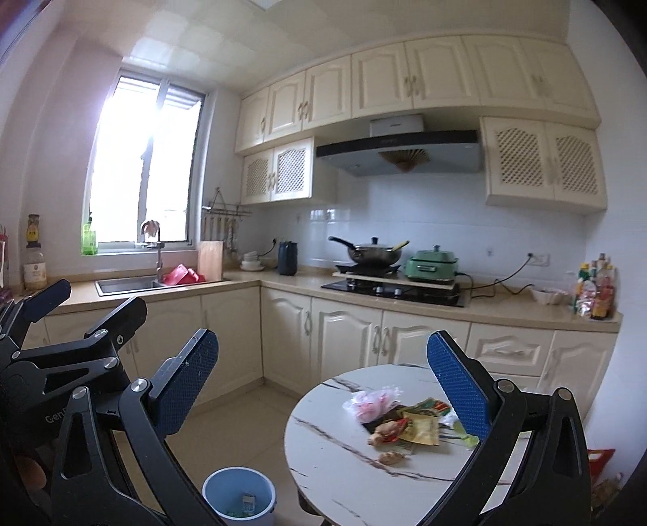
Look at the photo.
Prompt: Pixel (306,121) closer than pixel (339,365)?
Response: No

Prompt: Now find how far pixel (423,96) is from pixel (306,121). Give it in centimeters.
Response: Around 76.4 cm

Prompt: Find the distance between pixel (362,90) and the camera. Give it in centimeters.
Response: Around 118.0 cm

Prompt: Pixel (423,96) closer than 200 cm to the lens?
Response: Yes

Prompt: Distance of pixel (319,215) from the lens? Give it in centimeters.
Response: Around 192.7 cm

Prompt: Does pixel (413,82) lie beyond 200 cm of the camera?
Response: No

